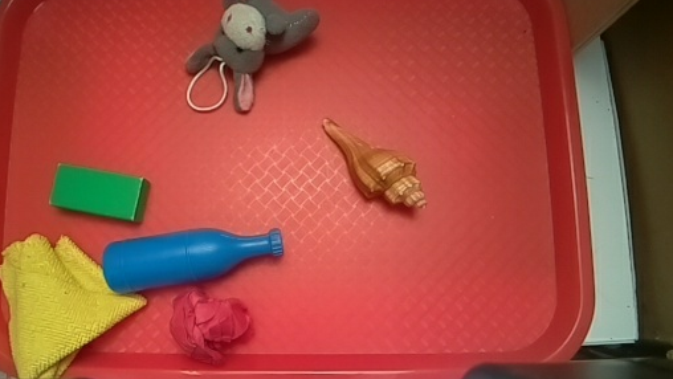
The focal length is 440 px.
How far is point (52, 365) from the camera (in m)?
0.29
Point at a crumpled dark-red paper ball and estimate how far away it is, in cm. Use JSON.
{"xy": [211, 325], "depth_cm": 27.9}
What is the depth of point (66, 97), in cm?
33.0
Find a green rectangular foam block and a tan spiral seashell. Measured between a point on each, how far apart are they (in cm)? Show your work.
Green rectangular foam block: at (100, 194), depth: about 31.3 cm
Tan spiral seashell: at (376, 168), depth: about 30.0 cm
Gap across the image: about 19.7 cm
Depth gap = 31.3 - 30.0 = 1.3 cm
Distance = sqrt(gap across the image^2 + depth gap^2) = sqrt(19.7^2 + 1.3^2) = 19.7 cm
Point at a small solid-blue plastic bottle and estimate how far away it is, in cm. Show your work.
Location: (186, 257)
Edge pixels: (104, 270), (283, 241)
Apparent size = sqrt((283 - 104)^2 + (270 - 241)^2) = 181 px
Physical size: about 12.3 cm
Depth = focal length * physical size / apparent size = 440 * 12.3 / 181 = 29.9 cm
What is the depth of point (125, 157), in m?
0.33
